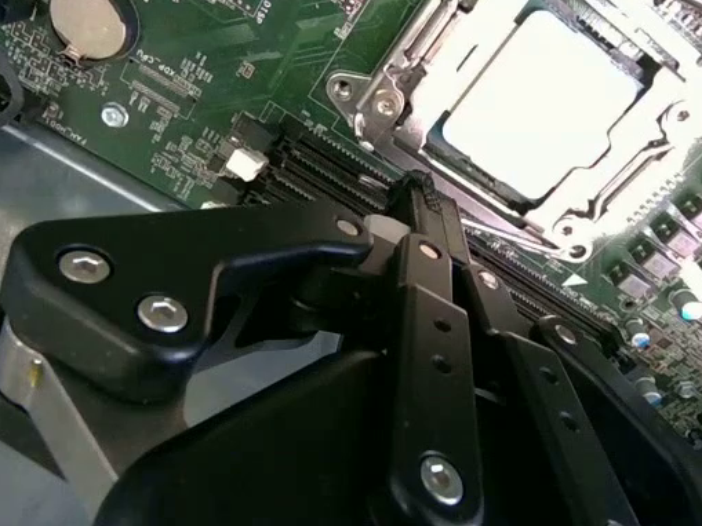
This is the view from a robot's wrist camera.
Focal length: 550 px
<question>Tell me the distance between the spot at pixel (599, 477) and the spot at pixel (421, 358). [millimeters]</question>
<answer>About 30 millimeters.</answer>
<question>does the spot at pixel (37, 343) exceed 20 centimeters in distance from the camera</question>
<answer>no</answer>
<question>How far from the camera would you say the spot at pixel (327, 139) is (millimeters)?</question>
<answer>It's roughly 167 millimeters from the lens.</answer>
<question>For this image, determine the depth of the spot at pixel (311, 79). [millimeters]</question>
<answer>I'd say 158 millimeters.</answer>
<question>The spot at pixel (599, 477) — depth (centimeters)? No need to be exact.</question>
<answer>Somewhere near 8 centimeters.</answer>
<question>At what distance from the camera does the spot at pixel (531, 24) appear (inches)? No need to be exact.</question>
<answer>Close to 5 inches.</answer>
